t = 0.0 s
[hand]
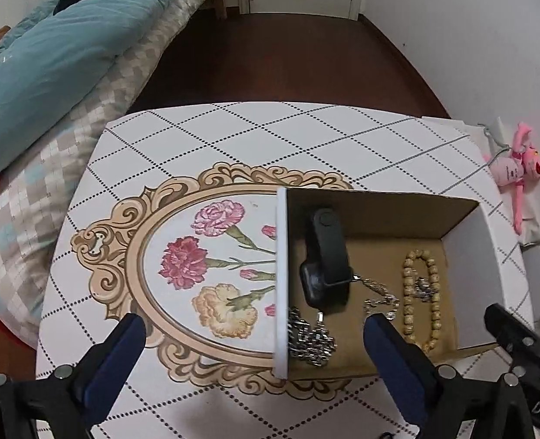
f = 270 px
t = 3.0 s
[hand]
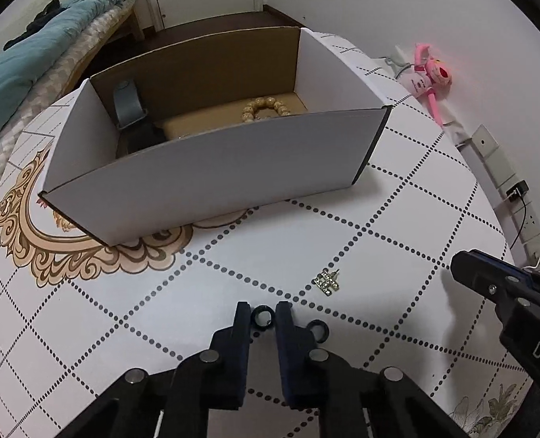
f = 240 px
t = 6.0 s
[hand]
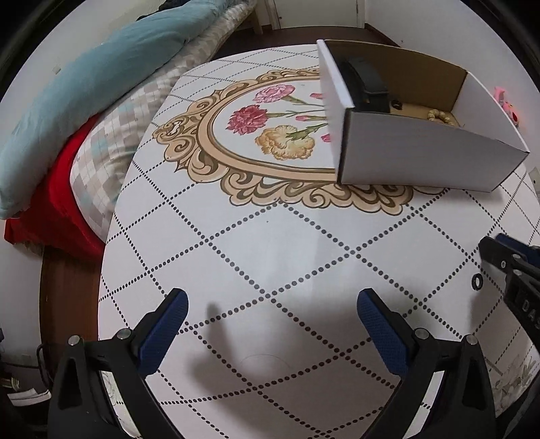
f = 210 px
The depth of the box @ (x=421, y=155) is 102mm.
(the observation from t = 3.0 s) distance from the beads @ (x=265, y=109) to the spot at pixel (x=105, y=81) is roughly 137mm
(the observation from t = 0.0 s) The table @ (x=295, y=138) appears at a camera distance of 295mm.
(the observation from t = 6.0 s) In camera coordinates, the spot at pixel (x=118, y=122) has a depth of 239mm.
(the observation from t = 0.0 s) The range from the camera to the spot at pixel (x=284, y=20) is 1552mm.
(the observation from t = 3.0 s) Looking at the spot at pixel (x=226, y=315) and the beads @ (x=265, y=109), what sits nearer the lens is the spot at pixel (x=226, y=315).
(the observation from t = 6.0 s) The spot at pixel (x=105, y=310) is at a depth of 150mm.
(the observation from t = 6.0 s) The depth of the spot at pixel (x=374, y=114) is 82mm.
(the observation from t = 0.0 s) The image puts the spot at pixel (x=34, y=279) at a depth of 220mm.
